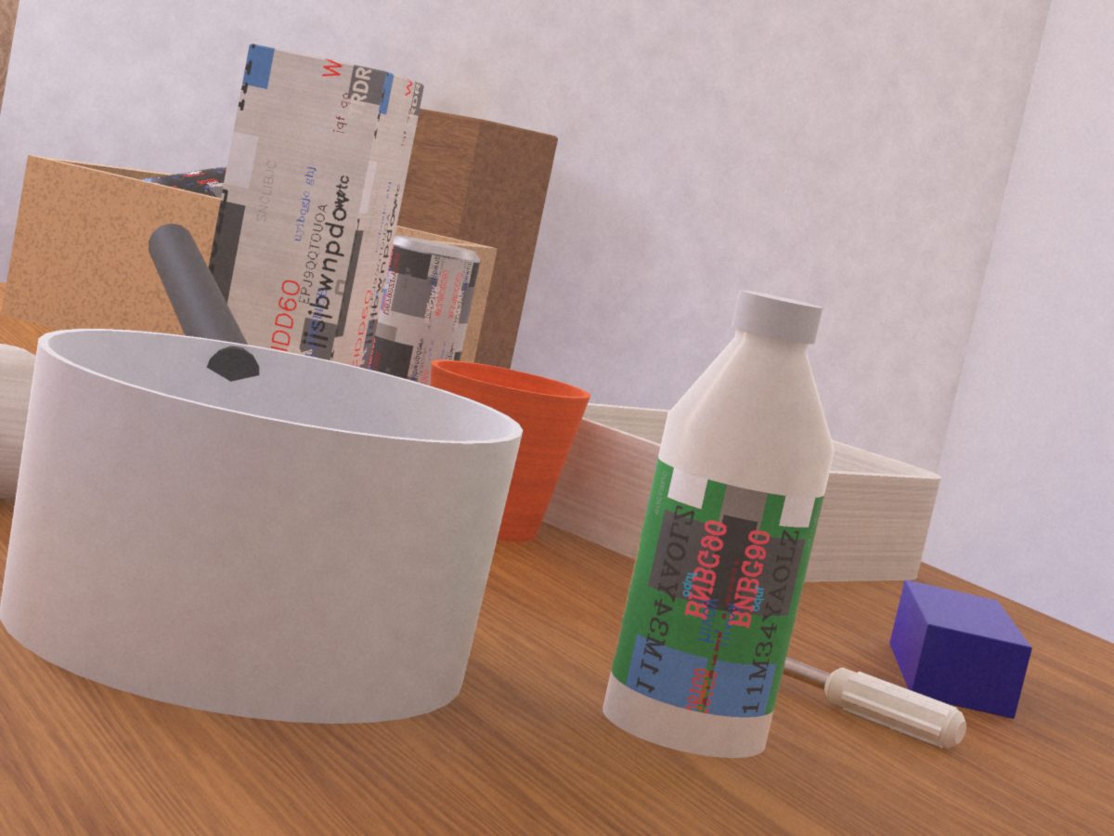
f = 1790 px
### quick q: the screwdriver @ (886, 703) farther from cam than the spot at (453, 615)? (yes/no)
Yes.

### what depth is the spot at (638, 595) at
Reply in plain English.
Around 633mm.

### How far into the scene is the bottle @ (726, 542), counting from the camera? Reply in plain English.
It's about 612mm away.

### So is the spot at (58, 621) further from the camera than 280mm, would you say? (yes/no)
Yes.

### Is it the block @ (959, 649) or the pot @ (250, 518) that's farther from the camera? Reply in plain English.
I think the block.

### The spot at (1031, 479) further away than the spot at (282, 686)? (yes/no)
Yes.

